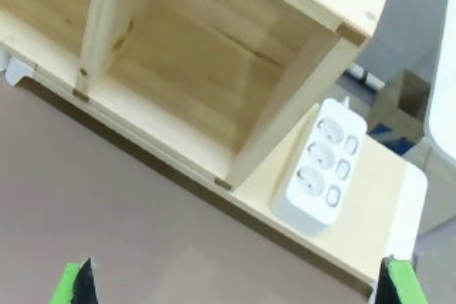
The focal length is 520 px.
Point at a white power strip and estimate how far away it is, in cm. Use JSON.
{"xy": [308, 196], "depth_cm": 57.3}
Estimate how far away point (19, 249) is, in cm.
52.1
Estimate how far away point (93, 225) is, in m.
0.566
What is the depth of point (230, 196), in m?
0.587
